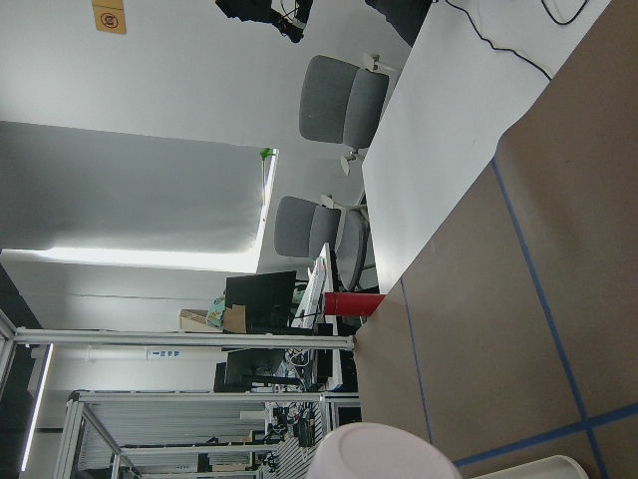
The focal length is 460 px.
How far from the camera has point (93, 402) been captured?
1683 millimetres

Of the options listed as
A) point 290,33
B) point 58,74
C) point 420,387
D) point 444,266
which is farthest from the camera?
point 58,74

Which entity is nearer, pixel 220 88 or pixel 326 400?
pixel 326 400

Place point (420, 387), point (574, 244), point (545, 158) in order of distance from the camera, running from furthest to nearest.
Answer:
point (420, 387), point (545, 158), point (574, 244)

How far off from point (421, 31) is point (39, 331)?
1293 mm

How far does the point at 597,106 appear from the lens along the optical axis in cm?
52.8

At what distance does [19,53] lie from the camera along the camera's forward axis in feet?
8.444

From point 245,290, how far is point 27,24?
1869mm

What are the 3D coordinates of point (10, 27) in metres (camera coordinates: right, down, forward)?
(-1.658, -1.127, 2.451)

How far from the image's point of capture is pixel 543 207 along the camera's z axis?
1.986 ft

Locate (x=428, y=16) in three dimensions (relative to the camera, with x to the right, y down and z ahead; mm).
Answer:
(292, -598, 1245)

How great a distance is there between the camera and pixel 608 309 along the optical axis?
19.55 inches

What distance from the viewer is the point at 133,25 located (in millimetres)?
2492

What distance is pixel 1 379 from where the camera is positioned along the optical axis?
108.1 centimetres

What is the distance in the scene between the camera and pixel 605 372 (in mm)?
496

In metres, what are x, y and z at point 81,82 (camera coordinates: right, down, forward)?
(-1.426, -0.929, 2.746)

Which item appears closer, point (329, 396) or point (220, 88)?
point (329, 396)

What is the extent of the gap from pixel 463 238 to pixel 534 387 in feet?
0.923

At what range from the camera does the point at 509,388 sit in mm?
653

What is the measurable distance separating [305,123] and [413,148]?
128.2 centimetres

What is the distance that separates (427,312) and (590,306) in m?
0.413

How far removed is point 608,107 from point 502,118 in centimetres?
38.5

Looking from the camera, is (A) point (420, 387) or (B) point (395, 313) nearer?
(A) point (420, 387)
